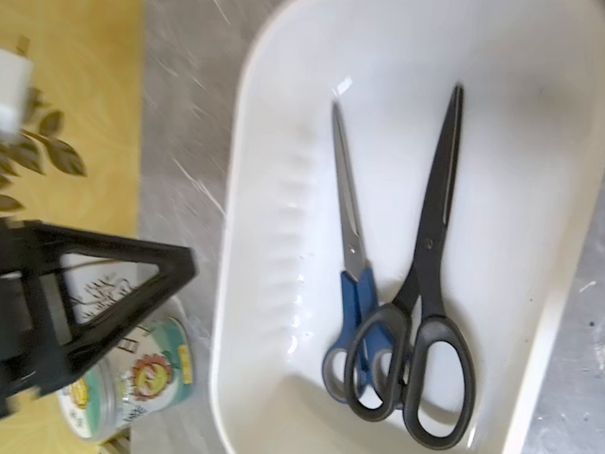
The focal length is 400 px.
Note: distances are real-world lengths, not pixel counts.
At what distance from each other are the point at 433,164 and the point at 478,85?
0.04m

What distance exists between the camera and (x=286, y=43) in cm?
21.8

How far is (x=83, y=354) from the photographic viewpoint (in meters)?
0.17

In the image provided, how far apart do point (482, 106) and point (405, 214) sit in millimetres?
63

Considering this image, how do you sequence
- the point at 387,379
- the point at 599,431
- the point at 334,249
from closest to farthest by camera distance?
1. the point at 599,431
2. the point at 387,379
3. the point at 334,249

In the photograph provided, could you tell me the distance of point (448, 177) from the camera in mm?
216

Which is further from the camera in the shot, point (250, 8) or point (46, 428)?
point (46, 428)

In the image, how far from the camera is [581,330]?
0.18 metres

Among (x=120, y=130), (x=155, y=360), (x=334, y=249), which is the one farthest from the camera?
(x=120, y=130)

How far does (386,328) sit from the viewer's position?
0.759 feet

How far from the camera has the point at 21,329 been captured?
0.15m

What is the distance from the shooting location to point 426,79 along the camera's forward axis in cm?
22.6

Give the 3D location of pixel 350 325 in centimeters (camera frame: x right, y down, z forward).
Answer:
(3.0, 5.8, 24.7)

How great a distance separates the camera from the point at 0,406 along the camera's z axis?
14.8cm

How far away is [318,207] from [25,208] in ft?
0.98

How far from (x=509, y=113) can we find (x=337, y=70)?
0.10 m

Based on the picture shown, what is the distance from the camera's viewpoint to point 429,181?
0.22m

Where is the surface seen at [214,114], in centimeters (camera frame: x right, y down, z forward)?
(-7.1, -8.2, 33.0)

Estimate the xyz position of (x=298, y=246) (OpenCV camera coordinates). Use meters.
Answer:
(-0.003, 0.013, 0.268)

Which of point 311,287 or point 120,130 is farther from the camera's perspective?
point 120,130

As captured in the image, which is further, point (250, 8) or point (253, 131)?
point (250, 8)

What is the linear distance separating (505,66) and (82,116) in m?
0.38

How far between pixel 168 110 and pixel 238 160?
18.9cm
